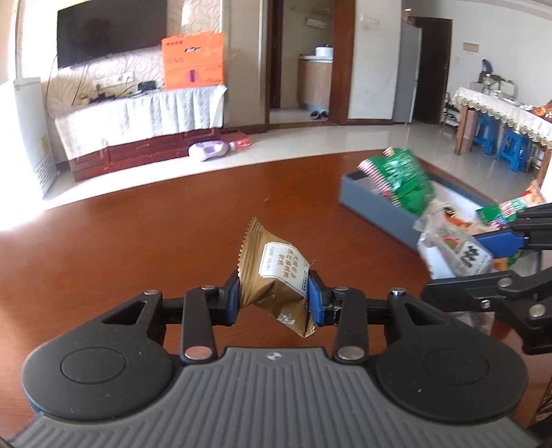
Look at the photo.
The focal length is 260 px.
Question: Where in the image can you see the brown table?
Answer: (137, 241)

Question: does the spot at pixel (412, 83) sit closer to the lens than the gold snack packet does
Answer yes or no.
Answer: No

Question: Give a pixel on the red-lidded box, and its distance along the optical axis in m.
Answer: I can't tell, because I don't see any red-lidded box.

Question: how far away is the grey box from the camera in this shot
Report lengths in m. Round it. Tell me briefly.
Answer: 0.3 m, roughly.

